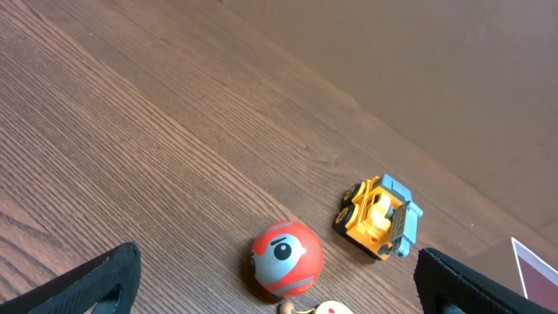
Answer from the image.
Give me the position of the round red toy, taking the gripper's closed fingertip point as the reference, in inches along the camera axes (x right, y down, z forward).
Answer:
(0.3, 1.5, 4.4)
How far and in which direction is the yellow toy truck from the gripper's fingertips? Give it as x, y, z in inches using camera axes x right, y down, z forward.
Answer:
(3.9, 1.0, 7.3)
